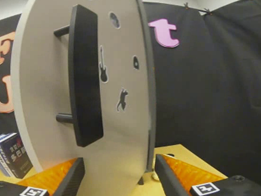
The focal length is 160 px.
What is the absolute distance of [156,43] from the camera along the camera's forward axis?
3.115 feet

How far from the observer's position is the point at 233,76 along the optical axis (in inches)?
37.37

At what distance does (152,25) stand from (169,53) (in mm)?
251

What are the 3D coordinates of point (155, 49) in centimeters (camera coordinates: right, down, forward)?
(16.5, -35.5, 95.0)

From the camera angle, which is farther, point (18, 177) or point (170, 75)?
point (170, 75)

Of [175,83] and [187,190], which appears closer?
[187,190]

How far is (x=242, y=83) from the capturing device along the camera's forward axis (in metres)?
0.890

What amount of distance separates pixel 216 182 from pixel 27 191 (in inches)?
4.65

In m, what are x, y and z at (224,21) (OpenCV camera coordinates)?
(0.759, -0.699, 0.922)

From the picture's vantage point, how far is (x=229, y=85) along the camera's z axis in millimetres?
981

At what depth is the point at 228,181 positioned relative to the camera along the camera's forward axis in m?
0.072

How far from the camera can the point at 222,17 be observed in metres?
0.931

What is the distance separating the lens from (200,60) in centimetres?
100.0

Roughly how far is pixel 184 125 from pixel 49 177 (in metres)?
1.025

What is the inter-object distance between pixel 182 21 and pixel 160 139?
0.978 metres

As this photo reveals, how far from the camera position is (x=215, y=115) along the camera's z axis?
1.026m

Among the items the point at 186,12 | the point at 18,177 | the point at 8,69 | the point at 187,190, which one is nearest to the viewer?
the point at 187,190
